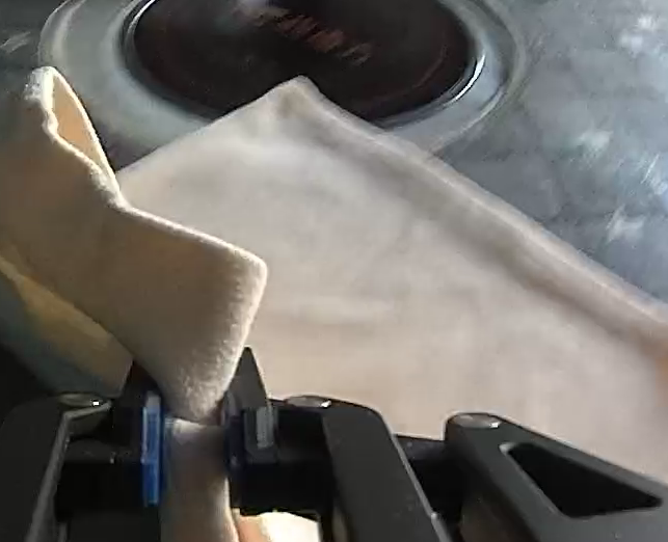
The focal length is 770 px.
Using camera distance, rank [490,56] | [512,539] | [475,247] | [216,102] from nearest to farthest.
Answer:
[512,539] < [475,247] < [216,102] < [490,56]

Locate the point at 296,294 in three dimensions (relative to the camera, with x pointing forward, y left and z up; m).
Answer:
(0.323, 0.016, -0.010)

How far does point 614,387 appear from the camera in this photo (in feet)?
0.98

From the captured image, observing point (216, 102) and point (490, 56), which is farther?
point (490, 56)

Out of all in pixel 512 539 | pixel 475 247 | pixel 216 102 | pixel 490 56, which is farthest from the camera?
pixel 490 56

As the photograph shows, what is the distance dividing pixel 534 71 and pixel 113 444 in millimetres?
440

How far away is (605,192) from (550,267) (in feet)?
0.25

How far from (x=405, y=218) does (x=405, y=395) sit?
10.3 cm

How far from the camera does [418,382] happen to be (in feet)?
0.98

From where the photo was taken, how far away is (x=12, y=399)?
0.917 ft

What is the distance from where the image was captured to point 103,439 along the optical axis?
10.0 centimetres

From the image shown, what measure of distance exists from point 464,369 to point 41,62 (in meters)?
0.33

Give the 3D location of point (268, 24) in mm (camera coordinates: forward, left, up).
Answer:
(506, 42, 168)

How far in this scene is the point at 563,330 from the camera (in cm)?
32.2

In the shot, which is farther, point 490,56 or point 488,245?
point 490,56

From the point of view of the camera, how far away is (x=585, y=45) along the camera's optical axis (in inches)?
20.12

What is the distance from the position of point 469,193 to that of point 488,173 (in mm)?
27

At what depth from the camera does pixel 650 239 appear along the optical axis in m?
0.37

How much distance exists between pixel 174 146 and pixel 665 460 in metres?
0.28

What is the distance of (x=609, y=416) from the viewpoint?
290 millimetres

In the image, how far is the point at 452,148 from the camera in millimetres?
414

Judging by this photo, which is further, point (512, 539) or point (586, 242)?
point (586, 242)

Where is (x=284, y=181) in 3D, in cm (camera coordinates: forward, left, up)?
(37.7, 2.4, 4.4)
